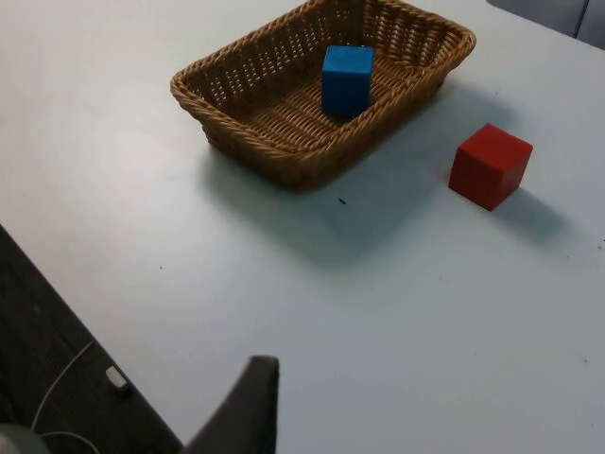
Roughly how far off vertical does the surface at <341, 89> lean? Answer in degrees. 1
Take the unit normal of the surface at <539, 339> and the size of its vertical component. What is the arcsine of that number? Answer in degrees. 90
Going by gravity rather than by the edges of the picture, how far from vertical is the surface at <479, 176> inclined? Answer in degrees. 0
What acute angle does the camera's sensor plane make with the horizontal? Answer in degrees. 43
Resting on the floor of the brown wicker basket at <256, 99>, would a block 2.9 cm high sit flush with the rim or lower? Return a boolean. True
